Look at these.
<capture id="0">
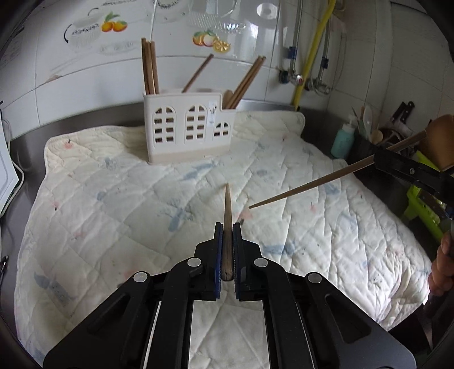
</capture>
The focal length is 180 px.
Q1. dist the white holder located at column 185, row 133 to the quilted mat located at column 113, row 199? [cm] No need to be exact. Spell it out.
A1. eighteen centimetres

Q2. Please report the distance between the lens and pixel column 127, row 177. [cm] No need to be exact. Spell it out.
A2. twenty-nine centimetres

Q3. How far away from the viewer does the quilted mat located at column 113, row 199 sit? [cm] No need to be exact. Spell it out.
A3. twenty-four centimetres

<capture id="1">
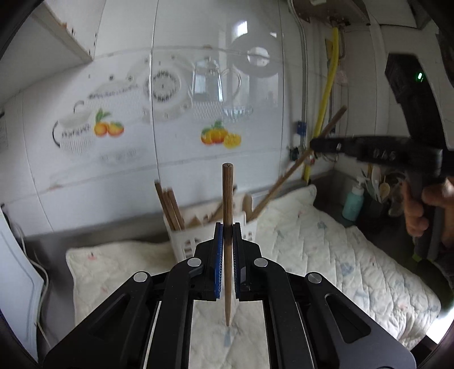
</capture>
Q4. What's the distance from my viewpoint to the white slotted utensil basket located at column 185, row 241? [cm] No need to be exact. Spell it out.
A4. twenty-nine centimetres

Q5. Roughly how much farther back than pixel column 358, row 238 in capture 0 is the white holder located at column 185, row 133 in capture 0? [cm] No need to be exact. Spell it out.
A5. nine centimetres

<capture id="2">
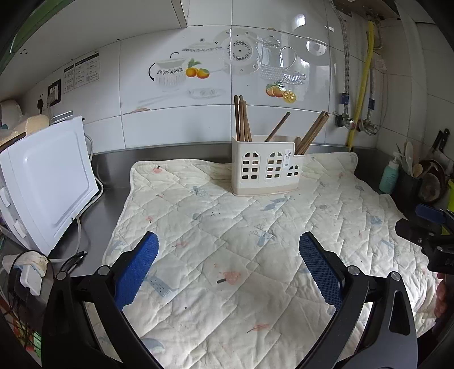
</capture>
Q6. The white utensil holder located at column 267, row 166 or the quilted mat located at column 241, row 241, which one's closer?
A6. the quilted mat

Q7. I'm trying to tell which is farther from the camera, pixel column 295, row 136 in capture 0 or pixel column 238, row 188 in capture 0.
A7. pixel column 295, row 136 in capture 0

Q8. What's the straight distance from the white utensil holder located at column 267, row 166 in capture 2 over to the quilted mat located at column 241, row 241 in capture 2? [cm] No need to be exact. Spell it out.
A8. twenty centimetres

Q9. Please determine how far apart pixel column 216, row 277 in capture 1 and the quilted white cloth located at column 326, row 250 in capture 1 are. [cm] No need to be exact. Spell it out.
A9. forty-four centimetres

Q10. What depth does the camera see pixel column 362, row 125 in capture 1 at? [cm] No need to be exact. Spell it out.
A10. forty-seven centimetres

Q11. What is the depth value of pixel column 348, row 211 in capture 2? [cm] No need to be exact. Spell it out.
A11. thirty-seven centimetres

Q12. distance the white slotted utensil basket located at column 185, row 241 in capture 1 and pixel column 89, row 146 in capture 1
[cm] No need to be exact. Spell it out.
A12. twenty-seven centimetres

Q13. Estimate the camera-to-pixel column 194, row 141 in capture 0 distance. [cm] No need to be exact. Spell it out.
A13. thirty-five centimetres

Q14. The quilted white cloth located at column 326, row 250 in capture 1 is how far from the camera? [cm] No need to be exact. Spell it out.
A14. thirty-nine centimetres

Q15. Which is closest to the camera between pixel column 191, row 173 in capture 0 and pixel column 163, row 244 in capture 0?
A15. pixel column 163, row 244 in capture 0

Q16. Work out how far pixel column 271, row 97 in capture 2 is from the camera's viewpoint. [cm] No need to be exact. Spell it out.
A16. forty-five centimetres

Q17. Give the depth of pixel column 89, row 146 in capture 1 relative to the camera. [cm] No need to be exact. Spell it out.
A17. twenty-six centimetres

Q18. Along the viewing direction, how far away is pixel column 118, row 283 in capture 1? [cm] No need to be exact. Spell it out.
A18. twenty-nine centimetres

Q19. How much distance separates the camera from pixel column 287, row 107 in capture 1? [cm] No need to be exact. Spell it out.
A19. forty-three centimetres

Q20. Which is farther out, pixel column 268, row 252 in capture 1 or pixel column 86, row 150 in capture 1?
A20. pixel column 268, row 252 in capture 1

